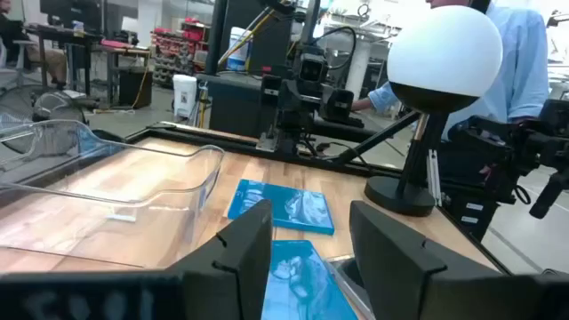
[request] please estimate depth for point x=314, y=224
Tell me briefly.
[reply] The camera is 46.5 centimeters from point x=314, y=224.
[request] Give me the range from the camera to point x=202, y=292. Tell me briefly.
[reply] It's roughly 4.1 centimeters from the lens.
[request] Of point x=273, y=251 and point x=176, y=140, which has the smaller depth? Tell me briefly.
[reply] Point x=273, y=251, I think.
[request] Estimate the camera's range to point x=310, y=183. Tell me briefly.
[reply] The depth is 63.1 centimeters.
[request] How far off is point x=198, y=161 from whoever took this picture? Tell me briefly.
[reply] Point x=198, y=161 sits about 64.6 centimeters away.
